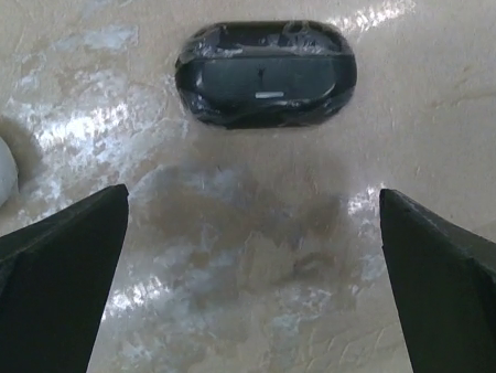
[request] How wide do my fingers need to spread to hold the black charging case seen at <245, 74>? Answer in centimetres. Number only.
[reply] 3.7
[request] Report the longest visible dimension of the black charging case seen at <245, 74>. Answer in centimetres. Number only.
[reply] 6.5
